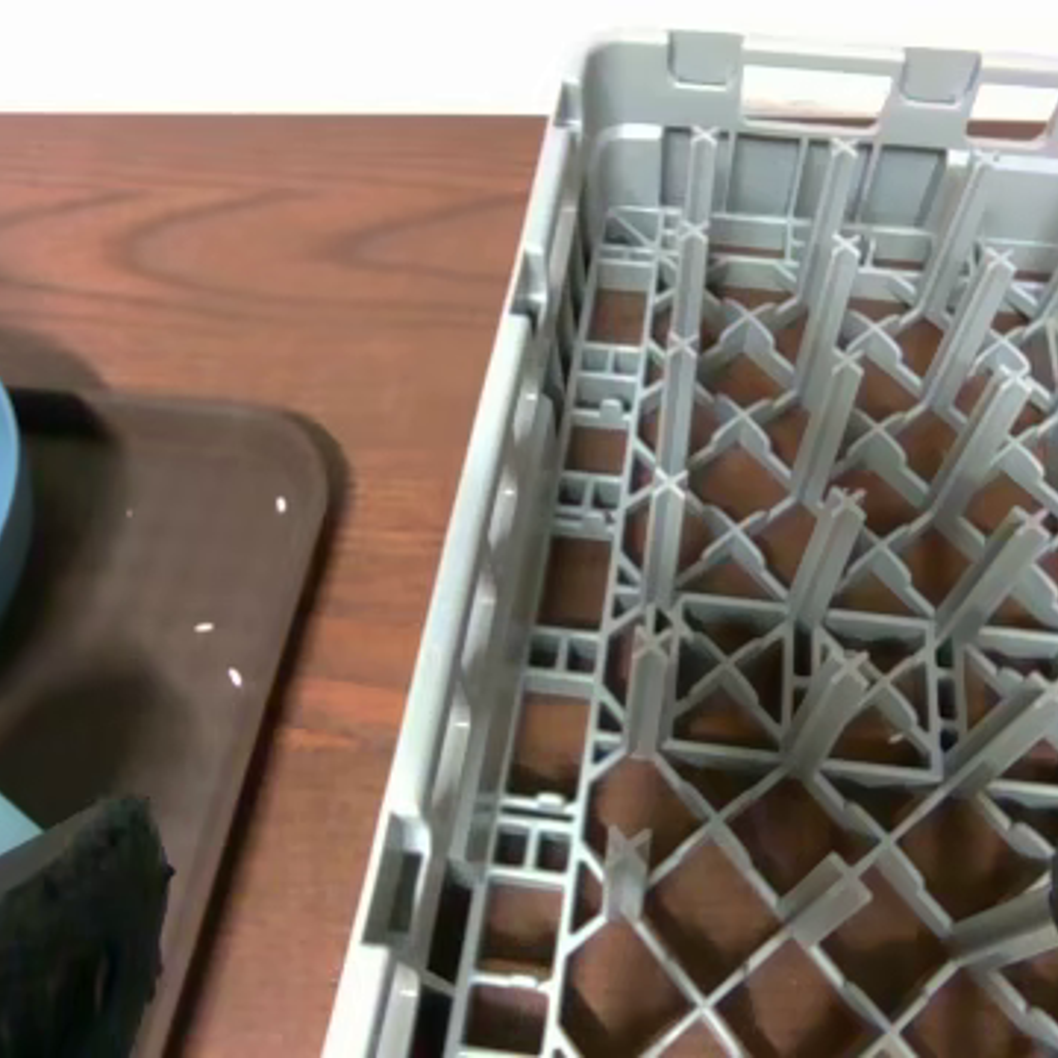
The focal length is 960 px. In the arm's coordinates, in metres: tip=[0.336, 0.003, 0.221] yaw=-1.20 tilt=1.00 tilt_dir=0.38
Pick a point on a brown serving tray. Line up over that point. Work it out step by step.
Brown serving tray: pixel (110, 703)
Spot straight below the gripper: (615, 1052)
Error right in the image ≈ -0.182 m
Error up in the image ≈ 0.109 m
Image right, in the arm's axes = (cos(yaw), sin(yaw)) = (cos(-1.20), sin(-1.20)) = (0.362, -0.932)
Image up, in the arm's axes = (-sin(yaw), cos(yaw)) = (0.932, 0.362)
Move = error right × image right + error up × image up = -0.182 × (0.362, -0.932) + 0.109 × (0.932, 0.362) = (0.036, 0.209) m
Target = tip + move = (0.336, 0.003) + (0.036, 0.209) = (0.372, 0.212) m
Length of the move = √(0.036² + 0.209²) = 0.212 m
Lined up before moving (within 0.02 m)? 0.212 ≥ 0.02, so no
